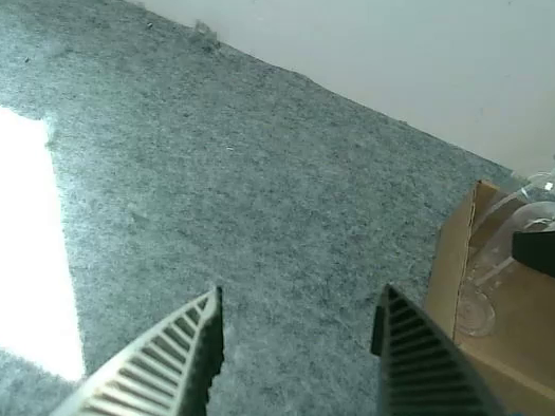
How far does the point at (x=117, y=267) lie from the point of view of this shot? ~12.3 inches.
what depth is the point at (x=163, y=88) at ~17.7 inches.
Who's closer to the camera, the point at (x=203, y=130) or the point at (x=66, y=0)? The point at (x=203, y=130).
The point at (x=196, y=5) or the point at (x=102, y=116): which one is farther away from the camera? The point at (x=196, y=5).
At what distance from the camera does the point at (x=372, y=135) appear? ~19.2 inches.
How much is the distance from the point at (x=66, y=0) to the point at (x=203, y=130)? ~8.7 inches.
